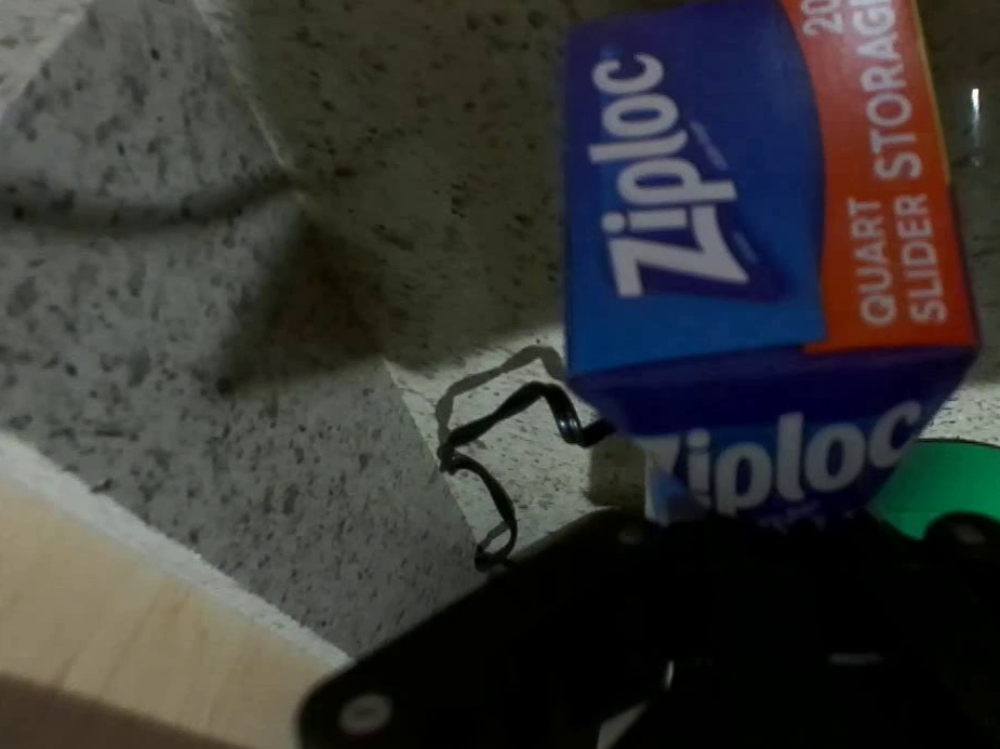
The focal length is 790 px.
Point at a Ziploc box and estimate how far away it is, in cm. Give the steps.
Pixel: (775, 331)
Endpoints: (568, 264), (961, 259)
Apparent size = sqrt((961 - 568)^2 + (264 - 259)^2) = 393 px
Actual size ≈ 4.7 cm
Distance = focal length * actual size / apparent size = 790 * 4.7 / 393 = 9.4 cm
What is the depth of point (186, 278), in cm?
19.1
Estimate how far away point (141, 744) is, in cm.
23.1
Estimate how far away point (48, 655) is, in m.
0.192
